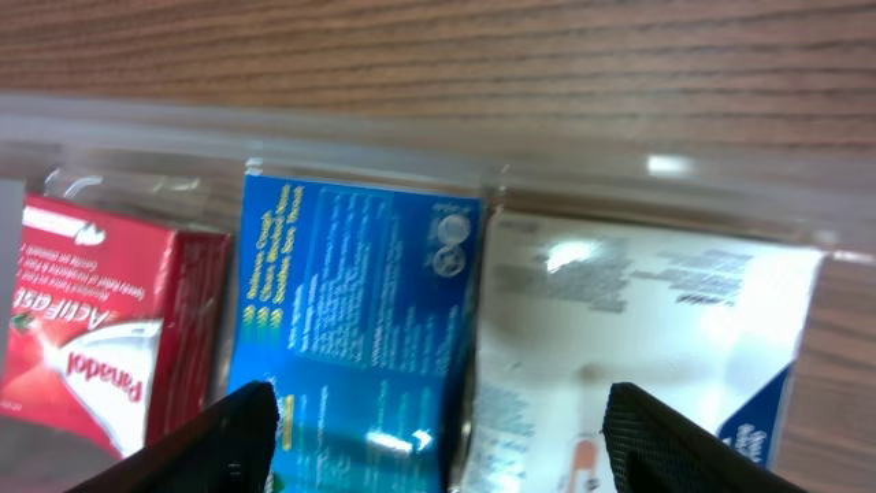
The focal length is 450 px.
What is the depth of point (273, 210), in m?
0.144
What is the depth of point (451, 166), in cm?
16.8
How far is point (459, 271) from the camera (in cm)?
13.3
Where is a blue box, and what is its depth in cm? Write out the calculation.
Pixel: (360, 252)
Edges: (238, 330), (464, 352)
Size in pixels = sqrt((464 - 238)^2 + (352 - 330)^2) = 227 px
Physical size ≈ 7.4 cm
Depth = focal length * physical size / size in pixels = 450 * 7.4 / 227 = 14.7 cm
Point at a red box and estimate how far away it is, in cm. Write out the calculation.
Pixel: (117, 296)
Edges: (93, 440), (128, 218)
Size in pixels = sqrt((128 - 93)^2 + (440 - 218)^2) = 225 px
Physical size ≈ 8.5 cm
Depth = focal length * physical size / size in pixels = 450 * 8.5 / 225 = 17.0 cm
